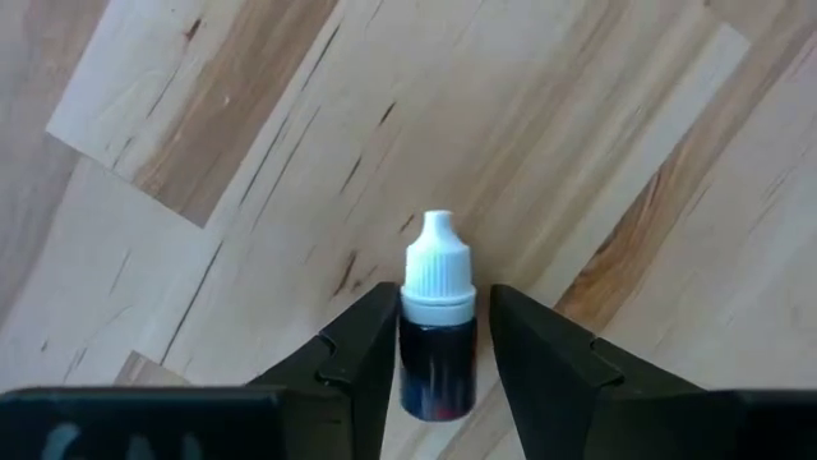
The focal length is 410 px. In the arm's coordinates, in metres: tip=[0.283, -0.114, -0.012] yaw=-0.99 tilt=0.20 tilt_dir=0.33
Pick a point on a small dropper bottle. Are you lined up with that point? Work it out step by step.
Small dropper bottle: at (438, 320)
Spot straight below the gripper: (449, 306)
Error right in the picture: about -0.005 m
Error up in the picture: about 0.003 m
Picture right, in the arm's axes = (cos(yaw), sin(yaw)) = (cos(-0.99), sin(-0.99)) = (0.549, -0.836)
Picture up, in the arm's axes = (-sin(yaw), cos(yaw)) = (0.836, 0.549)
Move = error right * picture right + error up * picture up = -0.005 * (0.549, -0.836) + 0.003 * (0.836, 0.549) = (0.000, 0.006) m
New position = tip + move = (0.283, -0.114) + (0.000, 0.006) = (0.283, -0.108) m
Length of the move = sqrt(0.000^2 + 0.006^2) = 0.006 m
Lined up (within 0.02 m)? 0.006 < 0.02, so yes
